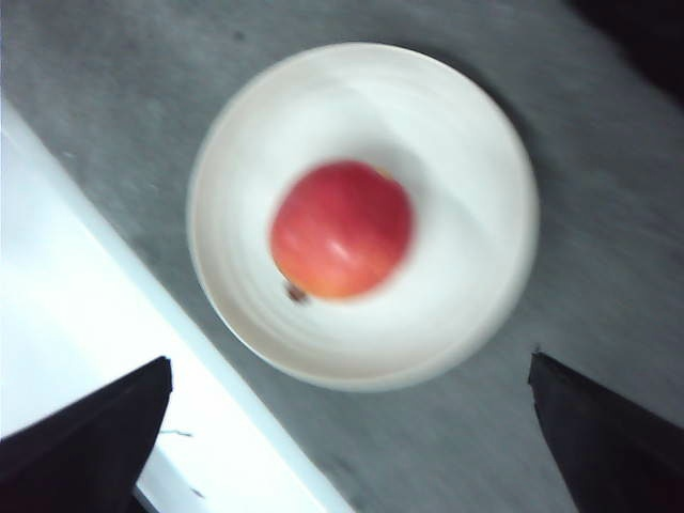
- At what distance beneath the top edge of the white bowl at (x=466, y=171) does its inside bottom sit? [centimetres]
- ~2.3 cm
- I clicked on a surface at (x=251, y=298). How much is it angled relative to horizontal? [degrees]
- ~24°
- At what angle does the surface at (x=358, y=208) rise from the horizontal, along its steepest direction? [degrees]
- ~30°
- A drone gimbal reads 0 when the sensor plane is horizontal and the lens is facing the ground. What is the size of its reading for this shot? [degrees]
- ~14°
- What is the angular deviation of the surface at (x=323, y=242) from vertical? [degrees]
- ~83°
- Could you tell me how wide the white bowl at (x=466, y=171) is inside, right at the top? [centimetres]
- ~18.8 cm
